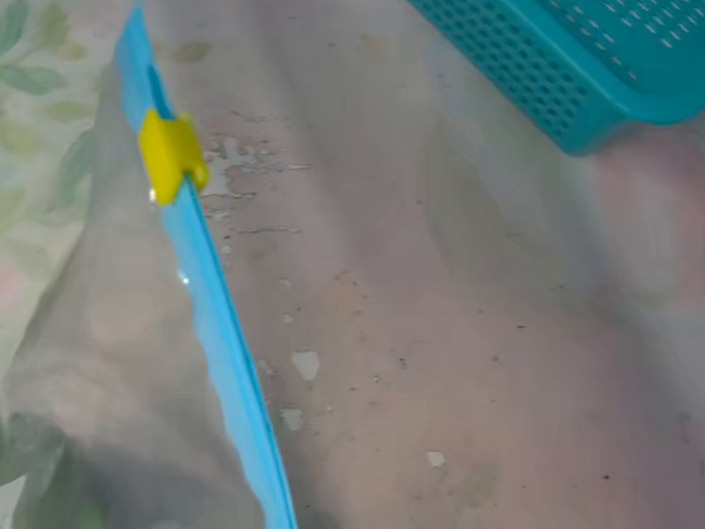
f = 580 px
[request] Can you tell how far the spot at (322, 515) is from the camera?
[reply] 34.6 cm
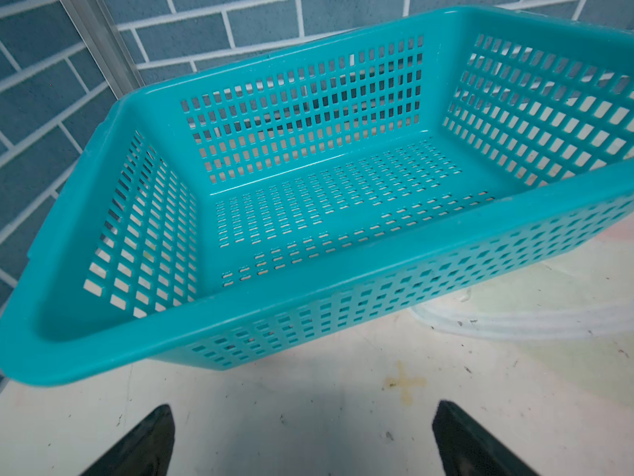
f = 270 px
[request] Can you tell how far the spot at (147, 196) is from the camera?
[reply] 20.2 cm
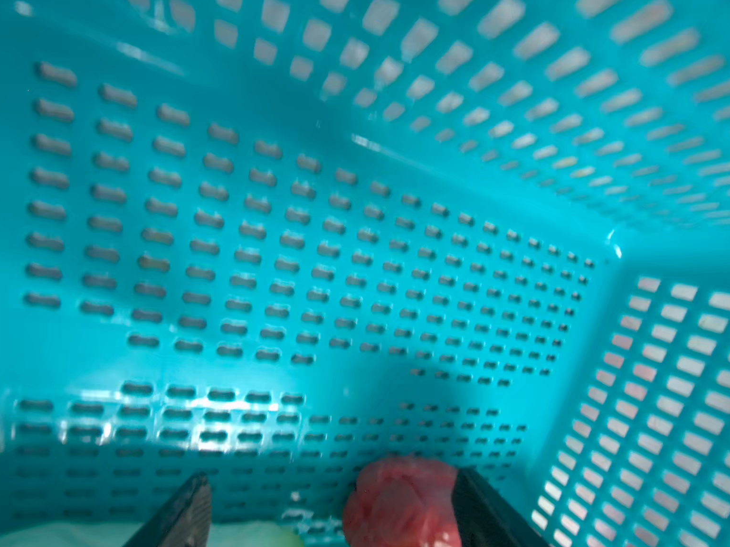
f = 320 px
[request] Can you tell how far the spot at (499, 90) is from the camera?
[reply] 10.4 cm
